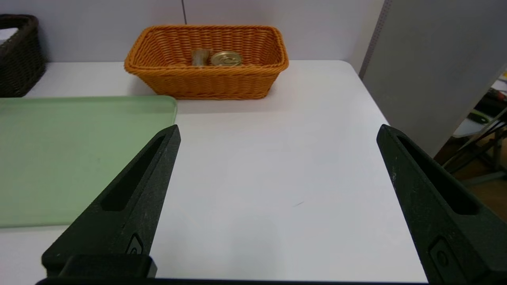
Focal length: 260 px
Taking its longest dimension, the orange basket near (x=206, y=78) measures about 290 millimeters.
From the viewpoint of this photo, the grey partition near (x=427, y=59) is 765 millimeters away.
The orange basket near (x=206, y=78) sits 459 millimeters from the camera.
